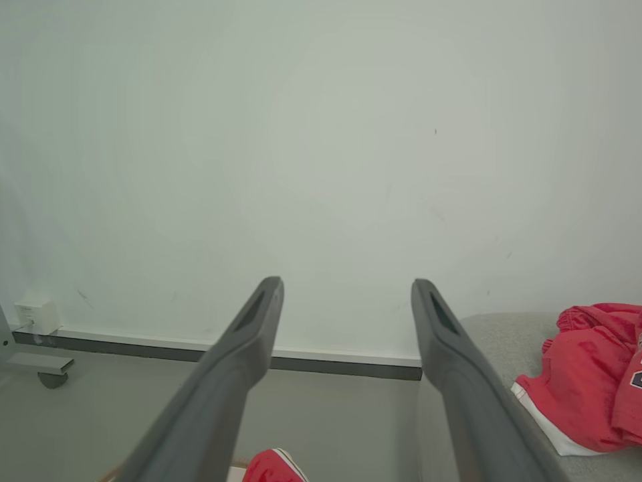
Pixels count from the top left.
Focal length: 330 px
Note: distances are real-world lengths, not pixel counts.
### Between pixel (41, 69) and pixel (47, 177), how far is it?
23.4 cm.

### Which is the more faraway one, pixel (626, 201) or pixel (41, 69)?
Pixel (41, 69).

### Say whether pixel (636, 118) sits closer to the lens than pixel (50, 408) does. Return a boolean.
True

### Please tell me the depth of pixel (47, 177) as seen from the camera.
82.2 cm.

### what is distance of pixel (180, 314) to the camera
86.7 cm.

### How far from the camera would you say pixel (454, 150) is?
62.3 cm.

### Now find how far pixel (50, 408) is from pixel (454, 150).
106.1 cm.

